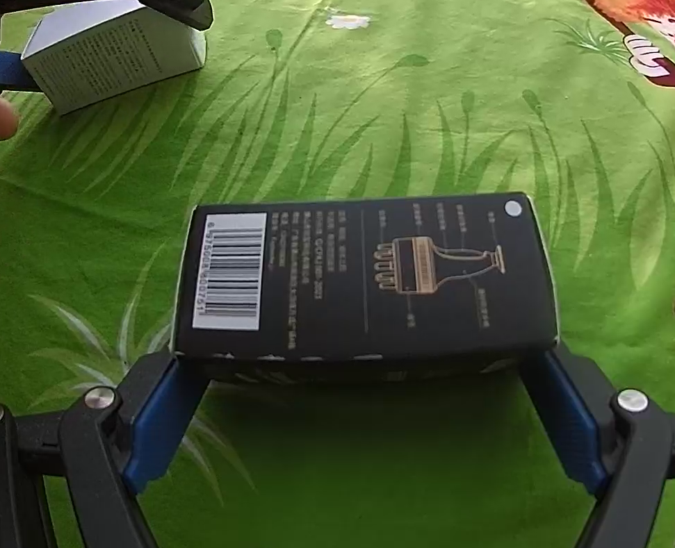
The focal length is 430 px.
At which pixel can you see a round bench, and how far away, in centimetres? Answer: The camera can't see the round bench from here.
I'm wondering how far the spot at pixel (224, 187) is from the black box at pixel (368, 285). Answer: approx 8.2 cm
